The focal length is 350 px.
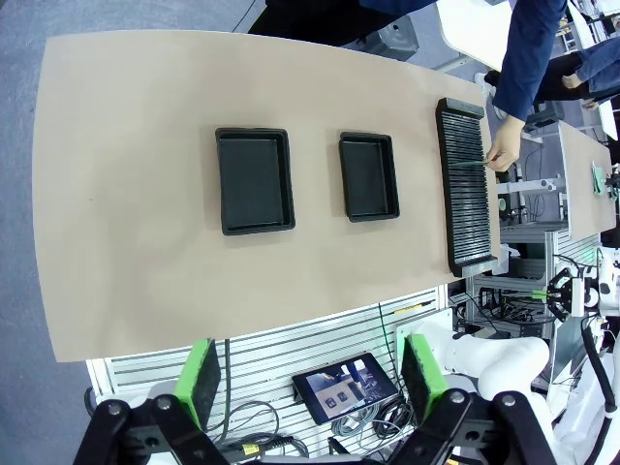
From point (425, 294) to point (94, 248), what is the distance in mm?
908

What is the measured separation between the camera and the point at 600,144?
167.9 cm

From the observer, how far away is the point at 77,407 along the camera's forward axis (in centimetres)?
116.6

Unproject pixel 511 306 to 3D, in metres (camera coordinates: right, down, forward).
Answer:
(1.430, 0.492, 2.179)

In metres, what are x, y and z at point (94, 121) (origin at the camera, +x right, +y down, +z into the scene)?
(-0.372, -0.200, 0.502)

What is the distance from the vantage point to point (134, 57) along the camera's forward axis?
1.727 feet

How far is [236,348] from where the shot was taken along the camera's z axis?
77.6 centimetres

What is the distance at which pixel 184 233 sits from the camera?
586mm

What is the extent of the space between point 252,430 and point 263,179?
619 mm

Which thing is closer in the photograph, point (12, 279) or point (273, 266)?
point (273, 266)

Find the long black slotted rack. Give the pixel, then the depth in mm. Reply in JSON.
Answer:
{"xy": [467, 183], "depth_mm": 901}

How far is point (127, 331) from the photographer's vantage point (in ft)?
1.765

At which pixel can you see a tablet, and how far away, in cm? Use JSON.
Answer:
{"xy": [345, 387], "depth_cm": 82.8}

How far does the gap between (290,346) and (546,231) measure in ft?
5.063

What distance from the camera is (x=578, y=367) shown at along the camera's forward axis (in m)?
1.730

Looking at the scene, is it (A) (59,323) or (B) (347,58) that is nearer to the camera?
(A) (59,323)

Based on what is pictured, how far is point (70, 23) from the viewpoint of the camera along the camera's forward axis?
1.086m

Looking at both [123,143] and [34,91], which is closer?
[123,143]

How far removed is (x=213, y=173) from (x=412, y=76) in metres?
0.586
